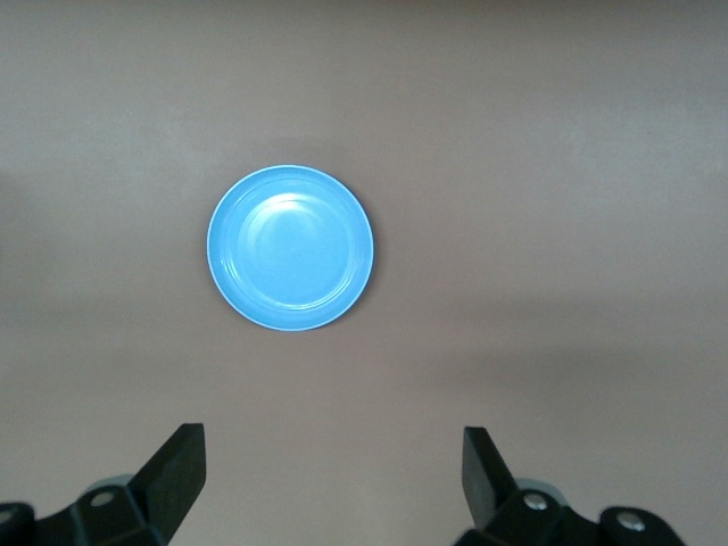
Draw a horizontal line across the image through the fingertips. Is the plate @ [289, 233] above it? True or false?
True.
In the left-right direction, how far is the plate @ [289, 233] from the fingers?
I'd say 8.0 centimeters left.
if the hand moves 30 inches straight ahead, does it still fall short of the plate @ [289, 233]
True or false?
False.
